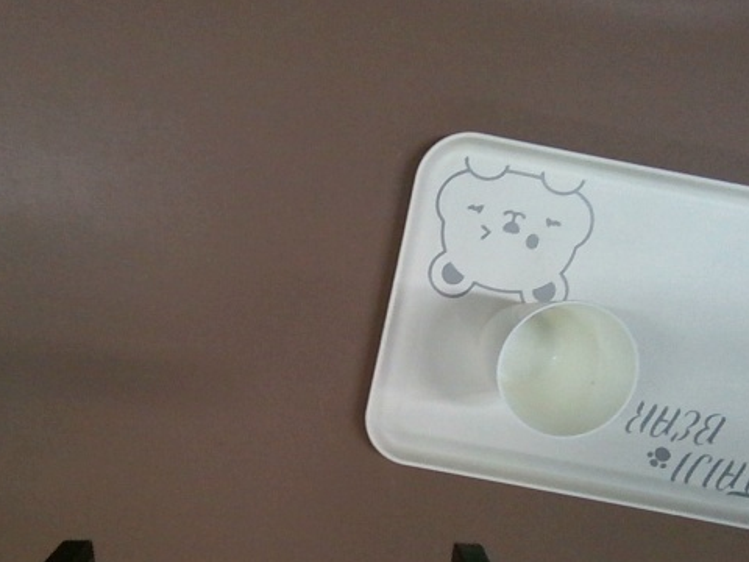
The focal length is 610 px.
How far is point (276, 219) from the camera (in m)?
0.400
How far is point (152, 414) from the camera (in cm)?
42.6
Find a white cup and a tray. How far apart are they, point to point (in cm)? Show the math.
White cup: at (564, 359), depth ≈ 40.7 cm
Tray: at (692, 258), depth ≈ 39.3 cm
Gap in the image plane ≈ 10.3 cm
Depth gap = 40.7 − 39.3 = 1.4 cm
Straight-line distance = √(gap in the image plane² + depth gap²) = √(10.3² + 1.4²) = 10.4 cm
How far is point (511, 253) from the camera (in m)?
0.396
